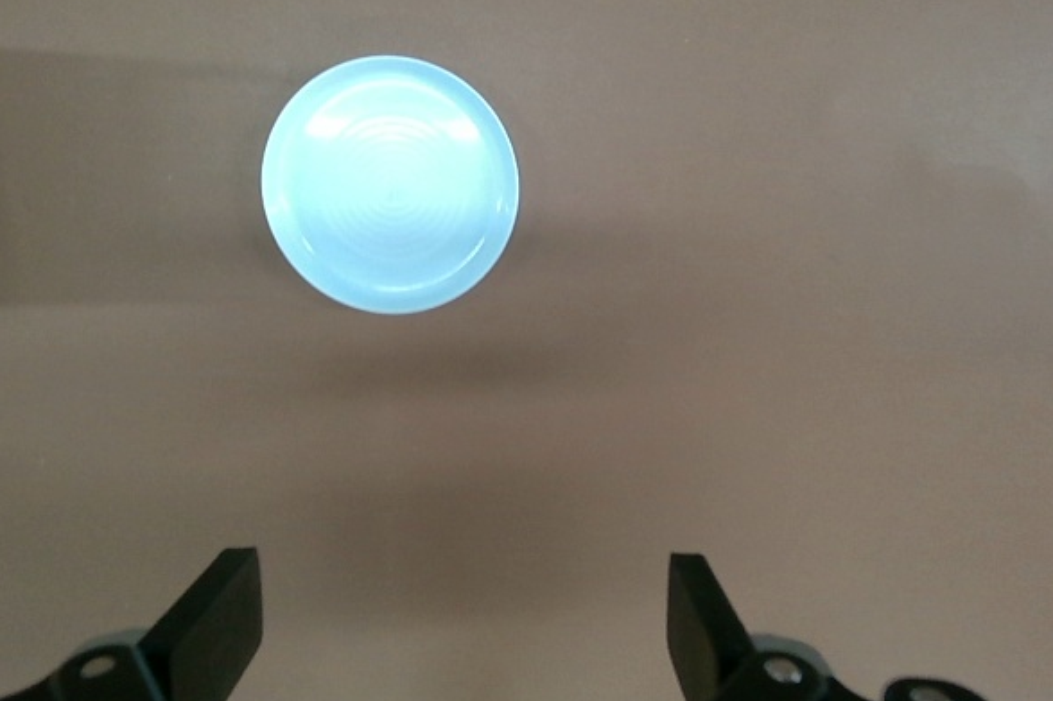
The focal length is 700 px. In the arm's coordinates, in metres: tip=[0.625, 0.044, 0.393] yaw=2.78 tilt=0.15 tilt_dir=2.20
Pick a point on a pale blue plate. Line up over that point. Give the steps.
Pale blue plate: pixel (391, 183)
Going straight down, the gripper lands at: (434, 297)
Gap right in the image ≈ -0.028 m
Gap up in the image ≈ 0.087 m
Image right, in the arm's axes = (cos(yaw), sin(yaw)) = (cos(2.78), sin(2.78)) = (-0.935, 0.354)
Image up, in the arm's axes = (-sin(yaw), cos(yaw)) = (-0.354, -0.935)
Move = gap right × image right + gap up × image up = -0.028 × (-0.935, 0.354) + 0.087 × (-0.354, -0.935) = (-0.005, -0.091) m
Goal = tip + move = (0.625, 0.044) + (-0.005, -0.091) = (0.620, -0.047) m
Length of the move = √((-0.005)² + (-0.091)²) = 0.091 m
Lined up before the move (within 0.02 m)? 0.091 ≥ 0.02, so no
